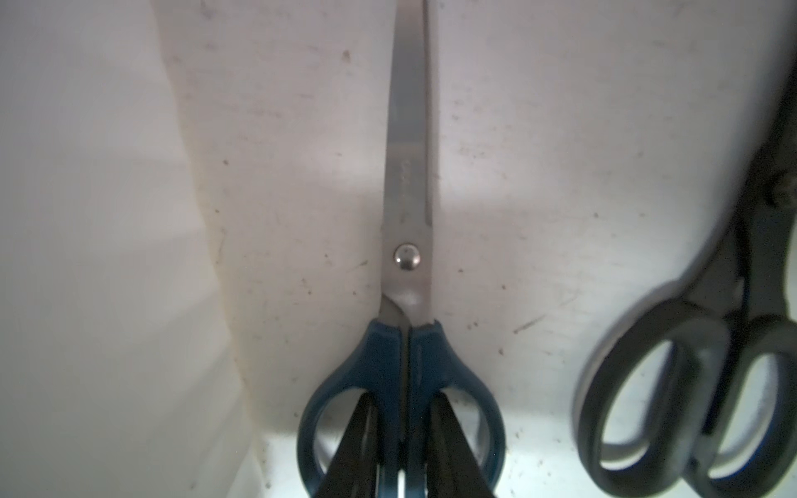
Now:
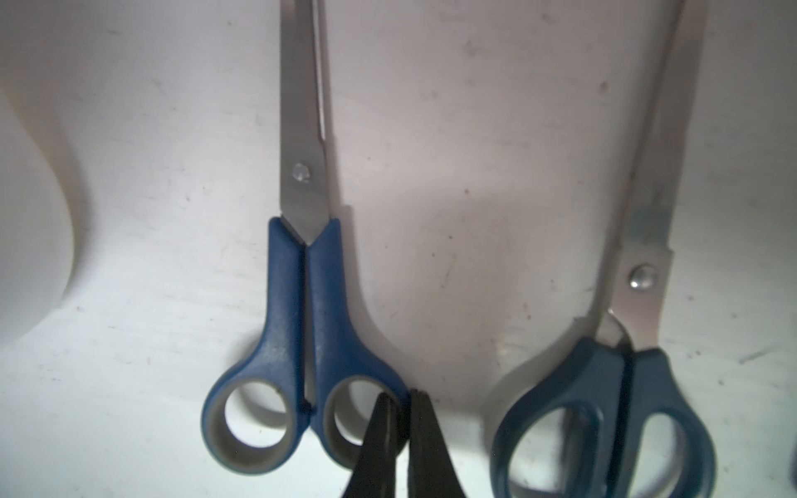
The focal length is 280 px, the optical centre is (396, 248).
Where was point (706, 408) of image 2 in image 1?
[488, 374]
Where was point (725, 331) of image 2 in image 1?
[496, 299]
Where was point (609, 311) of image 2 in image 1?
[382, 281]
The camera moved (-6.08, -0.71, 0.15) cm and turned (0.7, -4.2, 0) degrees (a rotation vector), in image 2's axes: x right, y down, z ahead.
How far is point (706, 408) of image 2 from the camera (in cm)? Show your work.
Same point in image 1: (488, 374)
Lens distortion: small, but non-square pixels can throw off triangulation
Estimated depth: about 8.8 cm
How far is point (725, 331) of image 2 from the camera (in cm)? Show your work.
Same point in image 1: (496, 299)
Lens distortion: small
With the camera's turn undone = (496, 299) rotated by (-0.7, 4.2, 0) degrees = (520, 304)
Shift in x = 520 - 725 = -205 px
Pixels from centre = 520 - 396 = 124 px
Depth = (focal length * move right - pixels from centre * move ahead) / shift = (280 * (-6.08) - 124 * 0.15) / (-205) = (-1702.4 - 18.6) / (-205) = -1721 / (-205) = 8.4 cm
